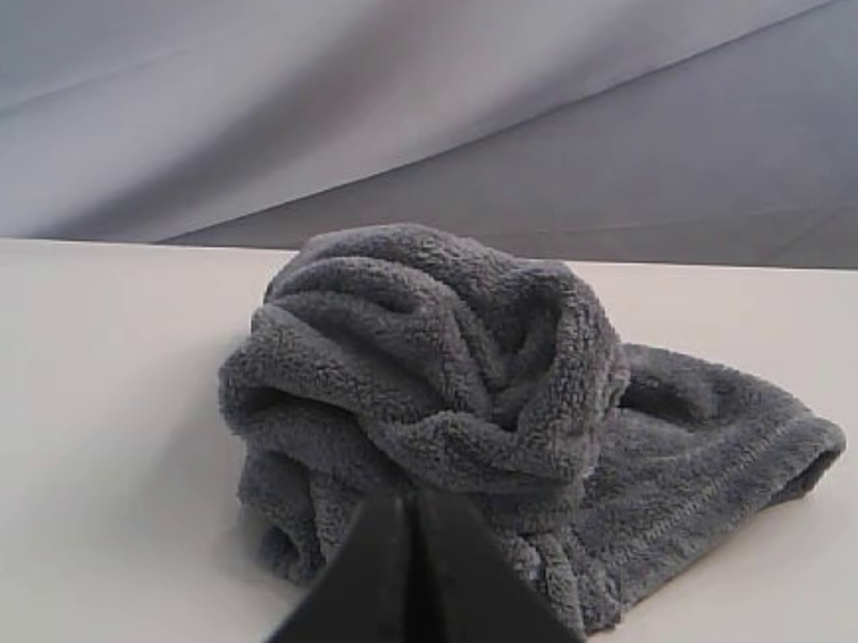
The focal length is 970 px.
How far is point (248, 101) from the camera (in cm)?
105.9
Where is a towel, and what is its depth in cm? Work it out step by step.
Position in the image: (467, 400)
Endpoints: (222, 368), (759, 511)
Size in pixels = √((759 - 222)² + (511 - 368)²) = 556 px
Physical size ≈ 24.4 cm
Depth = focal length × physical size / size in pixels = 970 × 24.4 / 556 = 42.6 cm
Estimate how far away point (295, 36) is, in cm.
102.5
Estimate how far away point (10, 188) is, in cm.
111.2
